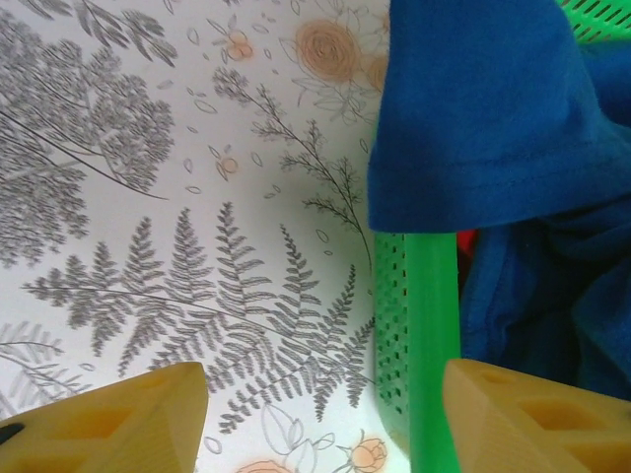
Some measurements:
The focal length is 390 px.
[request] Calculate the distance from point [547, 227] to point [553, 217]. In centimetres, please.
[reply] about 0.9 cm
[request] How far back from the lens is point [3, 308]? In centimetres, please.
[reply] about 15.1 cm
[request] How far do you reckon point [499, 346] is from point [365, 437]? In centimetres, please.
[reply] about 8.9 cm
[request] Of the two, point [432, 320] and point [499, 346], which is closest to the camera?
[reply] point [432, 320]
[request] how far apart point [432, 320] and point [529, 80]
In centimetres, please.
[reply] about 7.3 cm
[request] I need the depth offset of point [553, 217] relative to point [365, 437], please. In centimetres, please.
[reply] about -6.7 cm
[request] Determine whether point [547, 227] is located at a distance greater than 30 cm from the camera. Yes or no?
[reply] no
